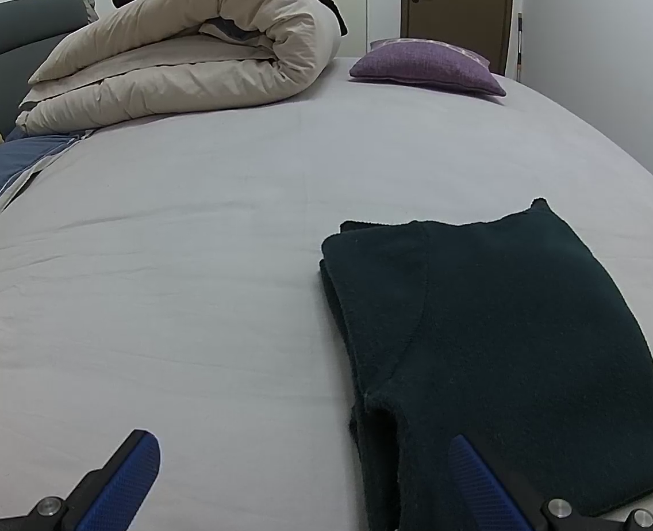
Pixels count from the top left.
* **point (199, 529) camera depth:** 5.9 inches
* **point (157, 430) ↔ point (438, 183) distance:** 16.5 inches
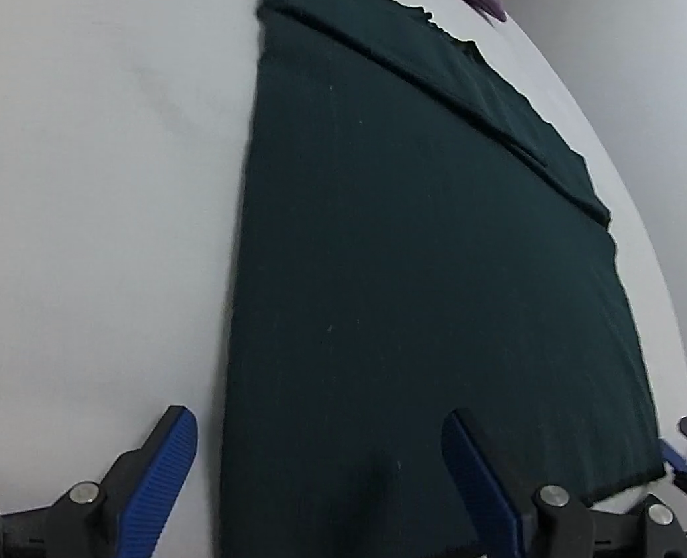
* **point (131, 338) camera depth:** 4.6 inches
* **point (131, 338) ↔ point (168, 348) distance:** 0.5 inches
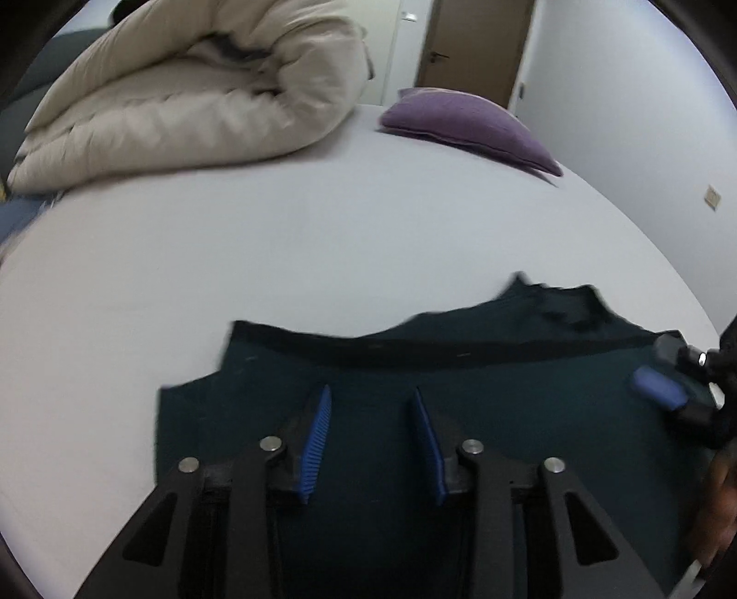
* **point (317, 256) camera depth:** 8.1 inches
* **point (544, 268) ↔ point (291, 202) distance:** 10.5 inches
